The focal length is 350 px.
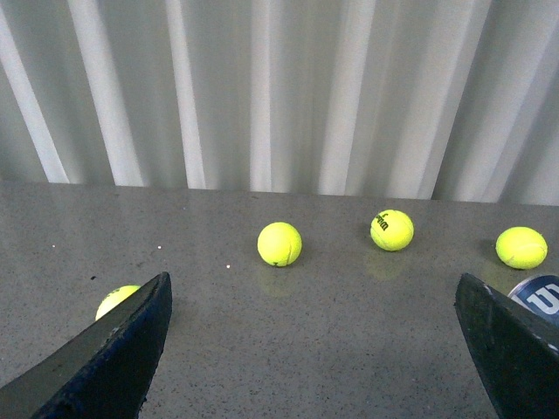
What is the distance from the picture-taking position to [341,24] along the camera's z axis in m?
0.578

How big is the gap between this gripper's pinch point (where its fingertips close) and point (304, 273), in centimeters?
42.8

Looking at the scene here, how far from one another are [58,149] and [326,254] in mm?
576

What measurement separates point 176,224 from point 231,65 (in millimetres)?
298

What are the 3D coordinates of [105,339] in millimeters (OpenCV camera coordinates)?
(-36, 26, 71)

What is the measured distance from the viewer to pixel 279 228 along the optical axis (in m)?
0.515

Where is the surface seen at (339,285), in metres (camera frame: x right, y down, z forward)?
(0.087, 0.103, 0.505)

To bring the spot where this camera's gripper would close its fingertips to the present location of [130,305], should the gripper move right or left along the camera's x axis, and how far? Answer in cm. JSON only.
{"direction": "left", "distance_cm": 4.4}

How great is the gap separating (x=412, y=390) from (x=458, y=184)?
509 millimetres

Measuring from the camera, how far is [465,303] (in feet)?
0.312

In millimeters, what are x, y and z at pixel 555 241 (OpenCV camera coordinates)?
(512, 50, 639)

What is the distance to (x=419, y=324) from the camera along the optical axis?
1.476 ft

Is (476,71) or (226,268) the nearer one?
(226,268)

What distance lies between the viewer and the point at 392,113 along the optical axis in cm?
66.2

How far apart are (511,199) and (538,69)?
275 mm

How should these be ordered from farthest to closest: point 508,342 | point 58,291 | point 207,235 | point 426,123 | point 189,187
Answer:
point 189,187, point 426,123, point 207,235, point 58,291, point 508,342

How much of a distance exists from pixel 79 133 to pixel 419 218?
71.1cm

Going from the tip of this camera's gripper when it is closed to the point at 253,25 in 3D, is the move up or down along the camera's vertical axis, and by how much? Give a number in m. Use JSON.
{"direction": "up", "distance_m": 0.333}

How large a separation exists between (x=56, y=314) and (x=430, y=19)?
70.8 cm

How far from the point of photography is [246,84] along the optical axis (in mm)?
630

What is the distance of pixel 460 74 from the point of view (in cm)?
60.8

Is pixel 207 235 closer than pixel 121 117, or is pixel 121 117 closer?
pixel 207 235

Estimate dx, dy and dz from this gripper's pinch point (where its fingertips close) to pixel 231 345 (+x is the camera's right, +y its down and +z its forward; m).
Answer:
(-0.065, 0.131, 0.304)

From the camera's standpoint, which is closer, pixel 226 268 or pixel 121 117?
pixel 226 268

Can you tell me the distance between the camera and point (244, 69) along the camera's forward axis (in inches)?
24.25

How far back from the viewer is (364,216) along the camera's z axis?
68.3cm

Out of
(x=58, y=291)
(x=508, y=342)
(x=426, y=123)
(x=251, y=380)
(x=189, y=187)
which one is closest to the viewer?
(x=508, y=342)
